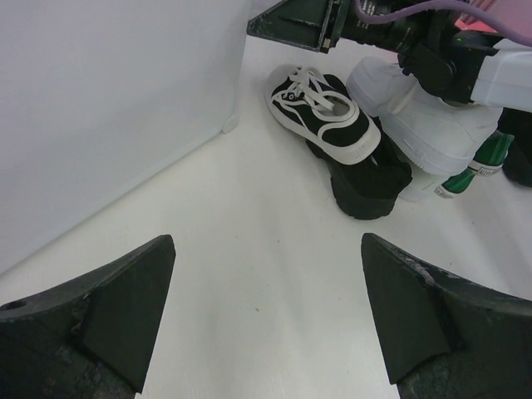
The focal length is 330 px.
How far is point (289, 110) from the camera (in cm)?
51.9
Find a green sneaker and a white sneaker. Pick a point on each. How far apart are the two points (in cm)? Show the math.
Green sneaker: pixel (490, 157), depth ~ 52.6 cm
White sneaker: pixel (438, 135), depth ~ 43.3 cm
Offset in the image plane ~ 13.6 cm
Depth offset = 52.6 - 43.3 = 9.3 cm
Straight-line distance = sqrt(offset in the image plane**2 + depth offset**2) = sqrt(13.6**2 + 9.3**2) = 16.5 cm
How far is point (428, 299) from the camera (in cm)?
8.6
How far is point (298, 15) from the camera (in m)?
0.334
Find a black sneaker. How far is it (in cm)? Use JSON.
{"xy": [514, 122], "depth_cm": 66.0}
